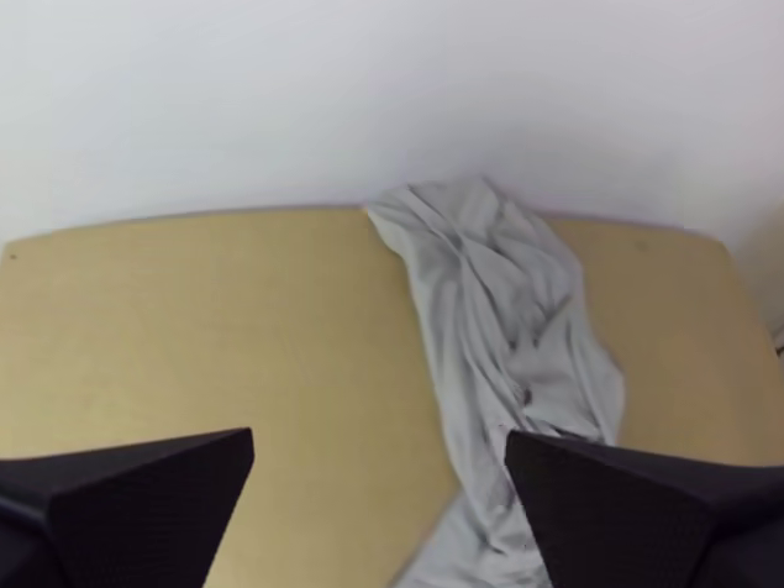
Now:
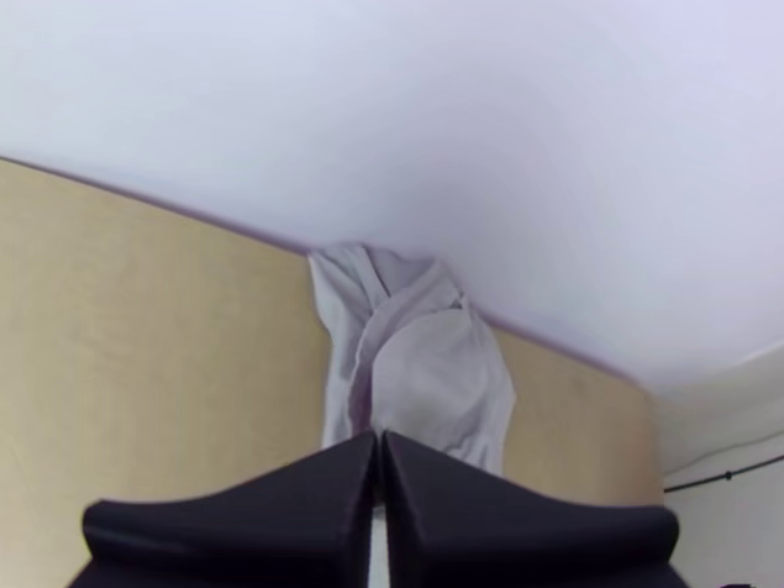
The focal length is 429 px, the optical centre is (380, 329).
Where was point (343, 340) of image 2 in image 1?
[414, 256]
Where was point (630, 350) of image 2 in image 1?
[682, 203]
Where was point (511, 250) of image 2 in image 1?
[523, 141]
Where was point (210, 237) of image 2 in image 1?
[277, 221]
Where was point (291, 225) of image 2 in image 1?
[339, 189]
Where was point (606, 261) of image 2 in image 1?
[609, 120]
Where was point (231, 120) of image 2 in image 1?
[256, 124]
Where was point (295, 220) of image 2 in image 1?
[340, 184]
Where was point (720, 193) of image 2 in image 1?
[666, 19]
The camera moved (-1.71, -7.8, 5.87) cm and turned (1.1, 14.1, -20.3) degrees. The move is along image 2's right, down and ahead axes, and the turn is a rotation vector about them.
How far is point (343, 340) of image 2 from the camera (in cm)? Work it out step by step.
Same point in image 1: (414, 256)
Lens distortion: small
Corrected for the turn = (414, 256) rotated by (-1.1, -14.1, 20.3) degrees = (332, 262)
Disparity in y = 262 - 340 = -78 px
Pixels from centre = 262 - 329 = -67 px
Depth = (focal length * move down - pixels from centre * move ahead) / disparity = (429 * (-7.8) - (-67) * 5.87) / (-78) = (-3346.2 - (-393.29)) / (-78) = -2952.91 / (-78) = 37.9 cm
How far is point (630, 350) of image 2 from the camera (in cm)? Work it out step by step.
Same point in image 1: (682, 203)
Lens distortion: too large to triangulate
Estimated depth ~ 66.6 cm
